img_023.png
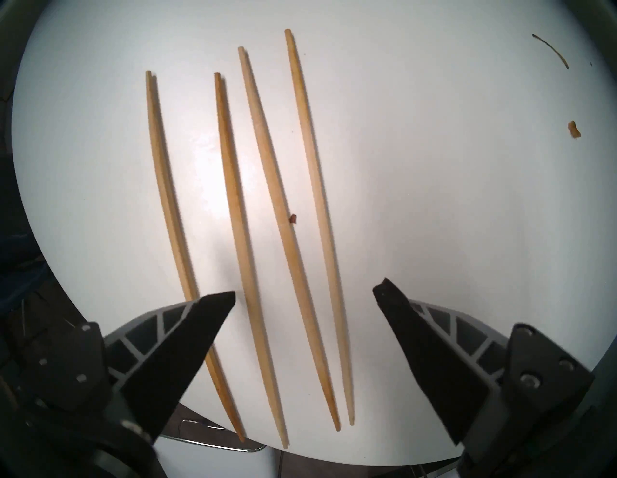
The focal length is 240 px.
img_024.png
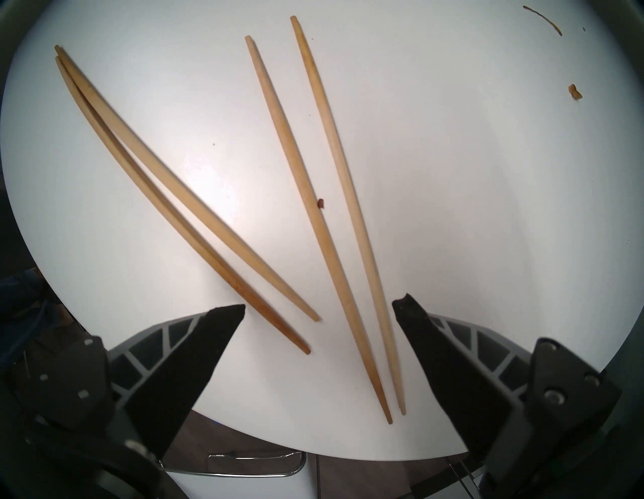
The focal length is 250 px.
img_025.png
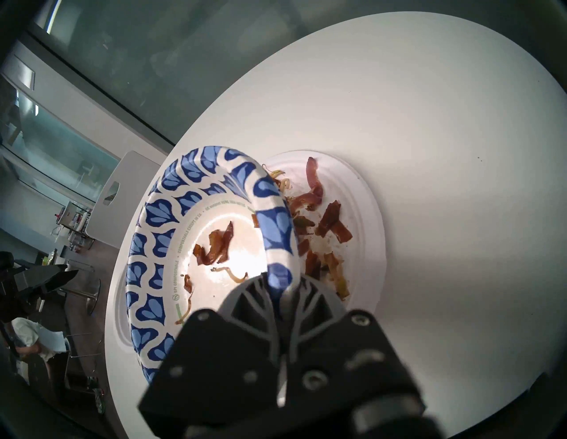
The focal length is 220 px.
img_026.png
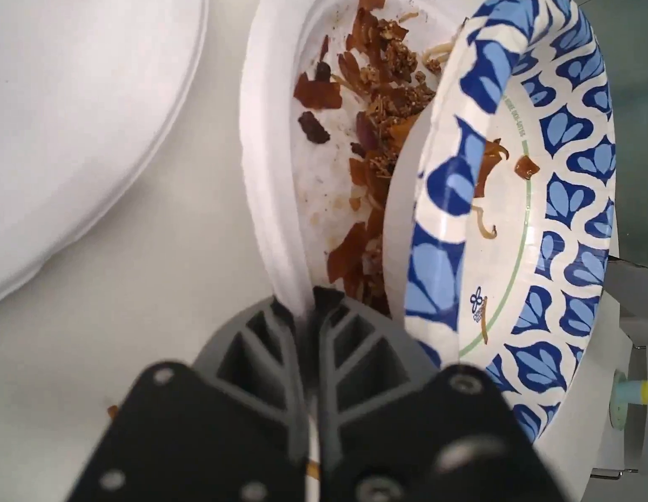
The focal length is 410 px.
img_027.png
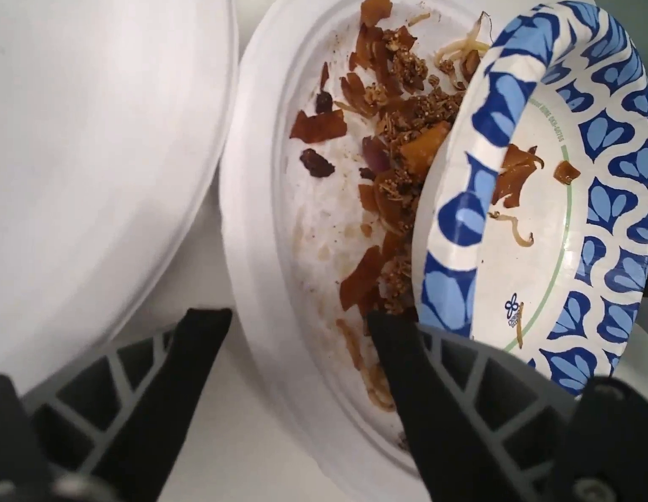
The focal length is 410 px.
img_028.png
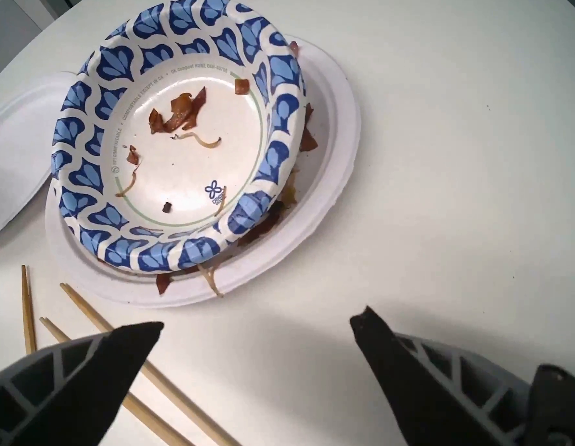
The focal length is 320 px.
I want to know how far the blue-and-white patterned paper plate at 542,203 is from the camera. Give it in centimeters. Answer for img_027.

20 centimeters

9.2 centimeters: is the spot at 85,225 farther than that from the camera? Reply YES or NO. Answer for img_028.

YES

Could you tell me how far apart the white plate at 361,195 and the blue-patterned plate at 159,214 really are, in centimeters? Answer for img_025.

18 centimeters

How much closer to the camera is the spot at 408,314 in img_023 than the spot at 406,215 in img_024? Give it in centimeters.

4 centimeters

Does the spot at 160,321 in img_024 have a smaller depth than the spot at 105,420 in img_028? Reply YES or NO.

NO

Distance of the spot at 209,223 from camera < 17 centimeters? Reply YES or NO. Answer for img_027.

YES

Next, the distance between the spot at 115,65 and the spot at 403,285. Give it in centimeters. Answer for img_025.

121 centimeters

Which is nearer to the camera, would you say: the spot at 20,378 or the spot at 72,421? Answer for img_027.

The spot at 72,421

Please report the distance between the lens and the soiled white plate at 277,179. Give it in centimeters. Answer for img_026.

11 centimeters

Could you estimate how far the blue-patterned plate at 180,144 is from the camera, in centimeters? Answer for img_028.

23 centimeters

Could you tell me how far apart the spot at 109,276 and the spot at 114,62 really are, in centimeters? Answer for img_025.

295 centimeters

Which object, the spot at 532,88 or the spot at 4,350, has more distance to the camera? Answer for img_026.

The spot at 532,88

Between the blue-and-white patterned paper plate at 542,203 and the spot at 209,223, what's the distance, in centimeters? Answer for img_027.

16 centimeters

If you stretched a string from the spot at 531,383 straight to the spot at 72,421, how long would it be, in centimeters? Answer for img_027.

8 centimeters

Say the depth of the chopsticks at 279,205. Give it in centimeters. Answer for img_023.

12 centimeters

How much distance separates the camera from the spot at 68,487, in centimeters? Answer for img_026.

12 centimeters

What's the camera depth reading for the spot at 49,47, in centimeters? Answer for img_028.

45 centimeters

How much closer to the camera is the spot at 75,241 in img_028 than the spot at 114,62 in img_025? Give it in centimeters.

52 centimeters

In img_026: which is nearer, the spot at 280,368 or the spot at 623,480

The spot at 280,368

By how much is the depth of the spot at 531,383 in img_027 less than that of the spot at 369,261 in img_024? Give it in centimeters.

5 centimeters

